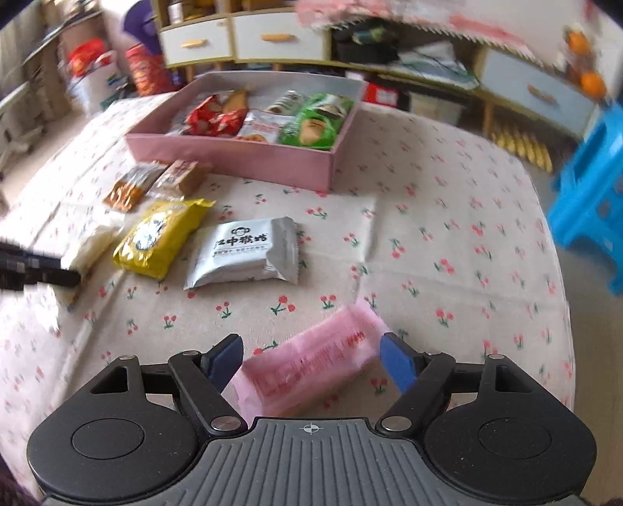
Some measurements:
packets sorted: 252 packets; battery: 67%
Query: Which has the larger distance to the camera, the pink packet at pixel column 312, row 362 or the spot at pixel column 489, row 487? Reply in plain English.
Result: The pink packet at pixel column 312, row 362 is the more distant one.
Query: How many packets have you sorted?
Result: I have sorted 252 packets.
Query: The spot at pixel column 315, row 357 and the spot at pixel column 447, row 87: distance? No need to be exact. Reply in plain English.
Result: Approximately 1037 mm.
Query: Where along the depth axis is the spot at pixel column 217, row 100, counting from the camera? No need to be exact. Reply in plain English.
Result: It's about 303 mm away.
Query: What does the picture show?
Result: Your black gripper with blue-tipped fingers is reaching towards a pink packet on a table covered with a cherry-print cloth, with other packets and a pink box beyond it.
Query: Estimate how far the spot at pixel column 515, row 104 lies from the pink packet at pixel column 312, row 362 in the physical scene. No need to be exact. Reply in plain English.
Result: Roughly 1102 mm in a straight line.
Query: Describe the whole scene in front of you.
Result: A table with a white cherry-print cloth holds several wrapped packets, including pink, silver and yellow ones, and a pink box with more packets inside. Your gripper is at the bottom of the view, and part of another dark gripper or tool comes in from the left. Behind the table are a cluttered shelf unit with drawers and a blue plastic stool.
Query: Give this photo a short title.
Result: Snack packets on a cherry-print tablecloth
